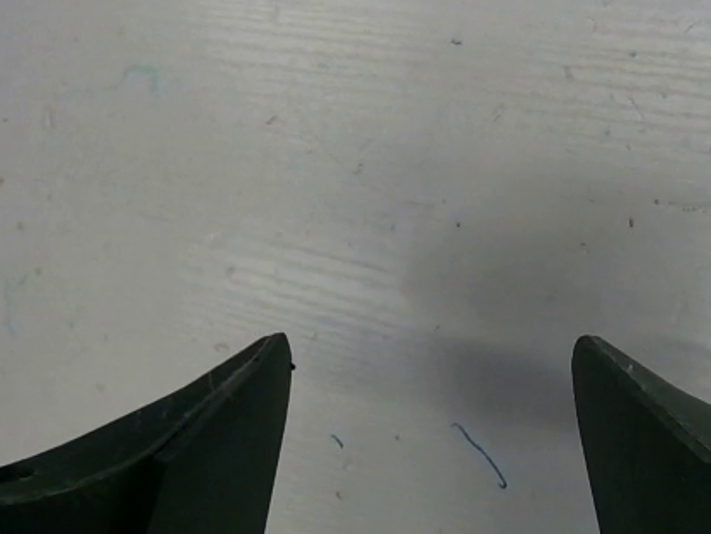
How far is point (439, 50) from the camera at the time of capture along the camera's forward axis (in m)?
0.177

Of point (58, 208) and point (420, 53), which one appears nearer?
point (420, 53)

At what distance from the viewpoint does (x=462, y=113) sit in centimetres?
17.8

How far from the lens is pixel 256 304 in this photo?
20.9 centimetres

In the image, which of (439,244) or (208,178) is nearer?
(439,244)

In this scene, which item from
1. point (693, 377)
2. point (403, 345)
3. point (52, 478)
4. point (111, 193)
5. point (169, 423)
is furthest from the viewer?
point (111, 193)

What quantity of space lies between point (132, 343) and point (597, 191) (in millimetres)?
154

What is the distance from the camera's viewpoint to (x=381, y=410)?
20.0 centimetres

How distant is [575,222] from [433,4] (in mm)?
69

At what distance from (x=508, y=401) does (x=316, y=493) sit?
7.0 cm

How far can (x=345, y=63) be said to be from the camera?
7.37 inches

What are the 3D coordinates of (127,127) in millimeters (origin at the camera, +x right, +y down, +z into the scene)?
(-69, -43, 215)

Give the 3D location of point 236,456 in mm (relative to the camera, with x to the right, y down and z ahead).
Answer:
(-19, 31, 112)

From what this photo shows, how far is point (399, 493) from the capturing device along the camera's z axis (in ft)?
0.664

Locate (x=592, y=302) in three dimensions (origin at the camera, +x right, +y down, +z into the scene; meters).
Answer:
(0.063, 0.010, 0.173)

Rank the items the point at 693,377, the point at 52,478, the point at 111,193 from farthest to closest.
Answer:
the point at 111,193, the point at 693,377, the point at 52,478

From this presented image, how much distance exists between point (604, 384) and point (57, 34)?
19.4 cm

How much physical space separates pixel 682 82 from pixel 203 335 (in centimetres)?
15.6

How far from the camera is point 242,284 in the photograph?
0.209 meters

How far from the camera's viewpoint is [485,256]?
0.182m

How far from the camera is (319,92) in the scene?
0.191m

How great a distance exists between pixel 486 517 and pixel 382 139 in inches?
4.48

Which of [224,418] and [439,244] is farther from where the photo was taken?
[439,244]
